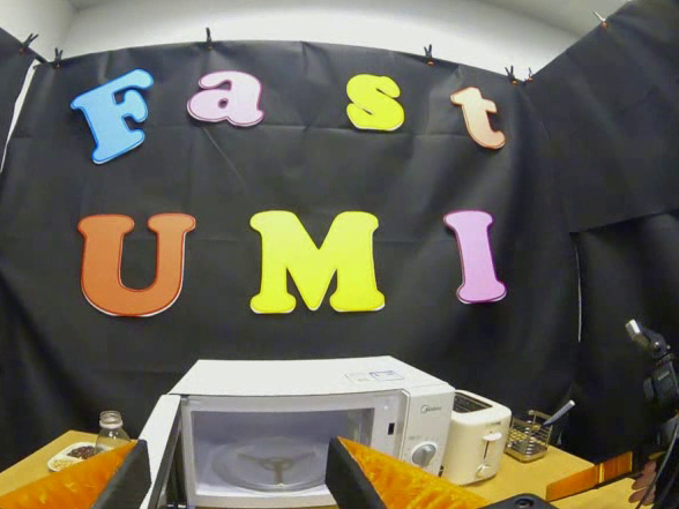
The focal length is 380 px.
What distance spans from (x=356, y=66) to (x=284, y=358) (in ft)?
3.430

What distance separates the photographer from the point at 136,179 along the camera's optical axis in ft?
2.726

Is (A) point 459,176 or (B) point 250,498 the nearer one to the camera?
(B) point 250,498

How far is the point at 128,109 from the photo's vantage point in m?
0.855

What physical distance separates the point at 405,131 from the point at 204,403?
101.6 cm

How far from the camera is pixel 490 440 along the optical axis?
1.604 ft

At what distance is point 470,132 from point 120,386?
132.0 centimetres

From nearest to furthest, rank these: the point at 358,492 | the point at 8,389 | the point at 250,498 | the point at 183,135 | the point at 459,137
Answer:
the point at 358,492 → the point at 250,498 → the point at 8,389 → the point at 183,135 → the point at 459,137

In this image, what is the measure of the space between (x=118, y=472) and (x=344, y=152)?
1009 millimetres

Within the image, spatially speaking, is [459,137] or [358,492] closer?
[358,492]

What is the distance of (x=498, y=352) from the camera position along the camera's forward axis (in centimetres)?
97.1

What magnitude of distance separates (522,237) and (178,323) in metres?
1.020

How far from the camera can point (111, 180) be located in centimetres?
80.7

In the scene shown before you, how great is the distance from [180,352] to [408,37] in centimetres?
149.6

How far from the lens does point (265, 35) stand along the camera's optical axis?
106.8cm

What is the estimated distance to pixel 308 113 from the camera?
3.306ft

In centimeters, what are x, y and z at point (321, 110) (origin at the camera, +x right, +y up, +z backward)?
(-3.1, 48.3, -101.8)

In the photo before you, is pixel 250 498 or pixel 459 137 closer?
pixel 250 498

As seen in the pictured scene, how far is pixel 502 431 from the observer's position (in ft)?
1.633

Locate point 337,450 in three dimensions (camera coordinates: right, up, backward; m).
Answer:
(0.004, -0.090, -0.132)

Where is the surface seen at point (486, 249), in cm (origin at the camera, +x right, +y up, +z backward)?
(42.5, 2.2, -100.1)

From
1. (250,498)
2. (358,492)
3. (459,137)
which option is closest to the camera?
(358,492)

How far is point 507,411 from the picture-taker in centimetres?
52.1
